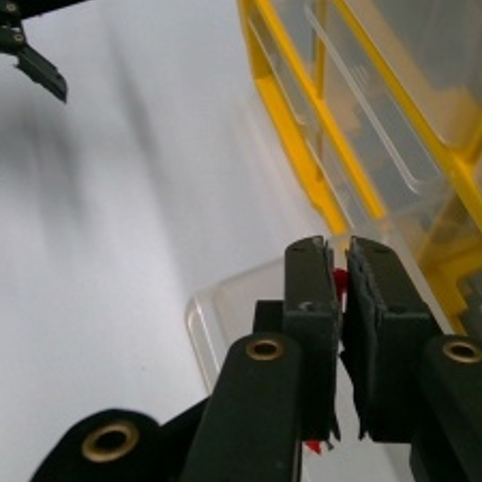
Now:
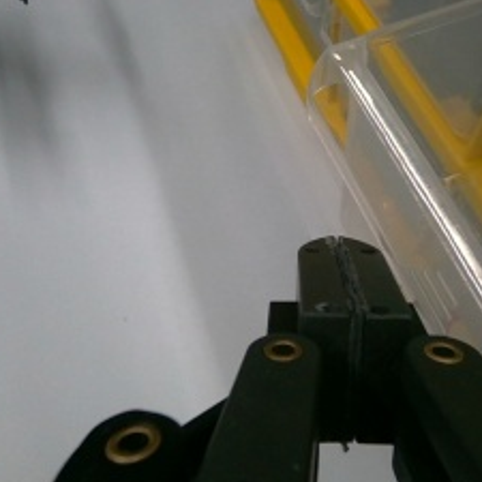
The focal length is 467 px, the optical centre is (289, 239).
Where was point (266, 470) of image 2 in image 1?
on the gripper
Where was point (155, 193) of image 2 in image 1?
[169, 257]
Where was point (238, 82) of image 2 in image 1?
[241, 155]
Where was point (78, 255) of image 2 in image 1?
[104, 312]
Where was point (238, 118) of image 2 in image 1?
[241, 189]
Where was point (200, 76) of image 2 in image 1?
[208, 149]
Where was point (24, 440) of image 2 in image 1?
hidden
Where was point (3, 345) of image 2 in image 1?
[43, 390]
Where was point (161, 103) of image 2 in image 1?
[174, 174]
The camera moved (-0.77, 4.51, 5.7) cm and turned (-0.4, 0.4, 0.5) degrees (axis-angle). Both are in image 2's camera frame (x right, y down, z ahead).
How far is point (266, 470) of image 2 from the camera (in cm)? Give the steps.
Match in image 1: it moves with the camera, so can't triangulate
Depth ≈ 5.0 cm
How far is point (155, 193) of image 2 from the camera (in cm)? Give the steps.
Match in image 1: (169, 257)
Lens distortion: small
Corrected for the turn = (169, 257) rotated by (0.4, -0.4, -0.5) degrees = (166, 255)
Shift in y = 255 - 193 = 62 px
Pixels from centre = 255 - 239 = 16 px
Depth = (focal length × move down - pixels from centre × move ahead) / shift = (467 × 4.51 - 16 × 5.7) / 62 = (2106.17 - 91.2) / 62 = 2014.97 / 62 = 32.5 cm
